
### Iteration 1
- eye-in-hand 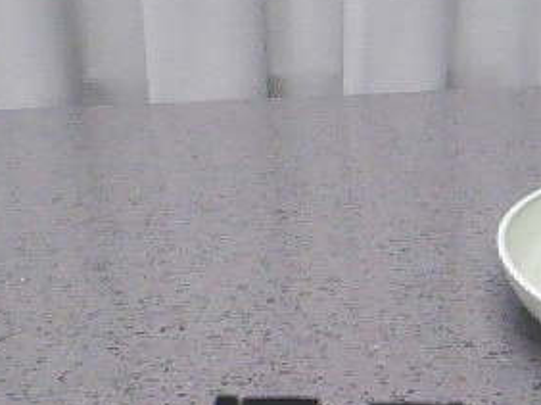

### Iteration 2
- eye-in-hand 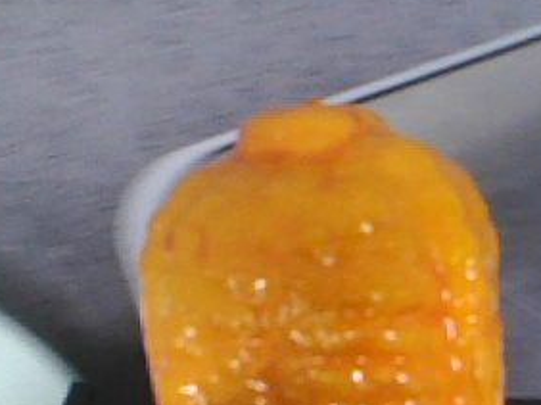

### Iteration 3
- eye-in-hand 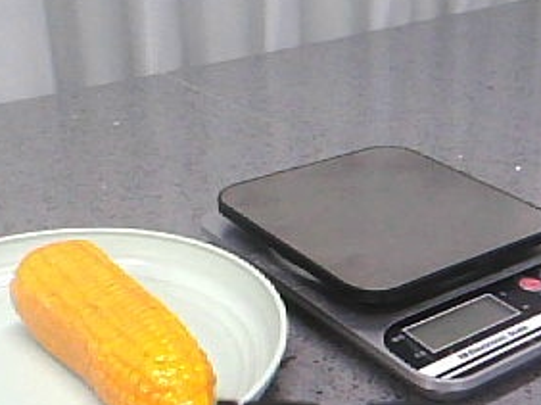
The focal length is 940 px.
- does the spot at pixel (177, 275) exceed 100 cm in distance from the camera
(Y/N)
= N
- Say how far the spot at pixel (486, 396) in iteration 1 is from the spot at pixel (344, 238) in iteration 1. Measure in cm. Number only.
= 15.1
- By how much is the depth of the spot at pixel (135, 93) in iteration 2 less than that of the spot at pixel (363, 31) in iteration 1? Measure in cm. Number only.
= 44.8
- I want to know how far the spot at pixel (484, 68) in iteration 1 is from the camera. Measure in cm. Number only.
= 70.6
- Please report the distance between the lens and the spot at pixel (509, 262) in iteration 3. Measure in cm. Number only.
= 45.3
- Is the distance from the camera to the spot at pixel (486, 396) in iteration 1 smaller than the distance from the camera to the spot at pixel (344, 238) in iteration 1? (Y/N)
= Y
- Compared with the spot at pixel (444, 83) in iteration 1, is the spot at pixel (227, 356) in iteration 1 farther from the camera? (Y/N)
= N
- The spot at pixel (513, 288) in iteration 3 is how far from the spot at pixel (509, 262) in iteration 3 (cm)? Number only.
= 2.2
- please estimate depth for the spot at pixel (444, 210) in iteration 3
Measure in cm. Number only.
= 48.3
